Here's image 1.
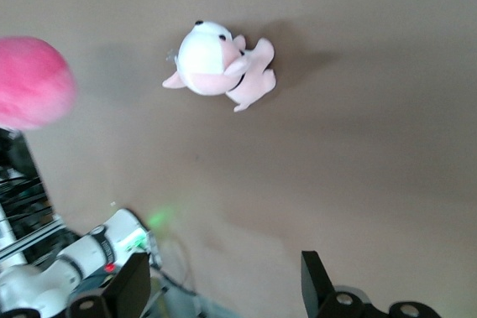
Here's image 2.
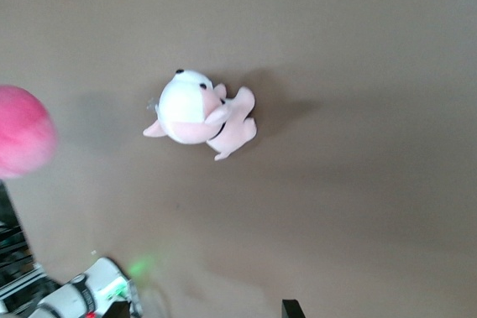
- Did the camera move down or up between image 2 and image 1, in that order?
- Down.
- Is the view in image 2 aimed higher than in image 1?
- Yes.
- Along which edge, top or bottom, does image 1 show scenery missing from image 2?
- Bottom.
